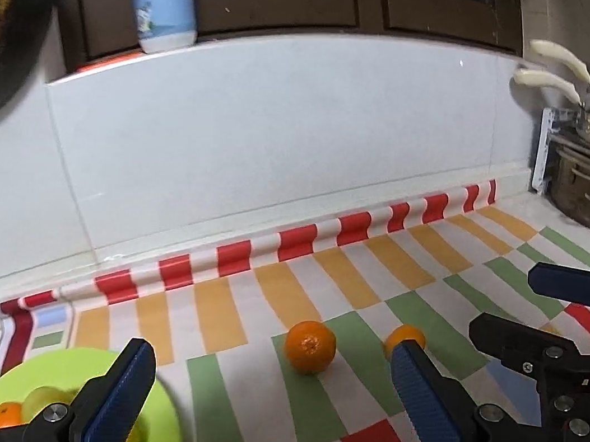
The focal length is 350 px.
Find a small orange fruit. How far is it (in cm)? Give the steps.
Position in the image: (309, 346)
Edge pixels: (310, 320), (310, 373)
Apparent size = 373 − 320 = 53 px
True size ≈ 4.1 cm
Distance = focal length × true size / apparent size = 350 × 4.1 / 53 = 27.1 cm
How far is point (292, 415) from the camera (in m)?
0.232
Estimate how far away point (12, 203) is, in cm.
28.9
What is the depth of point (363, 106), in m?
0.366
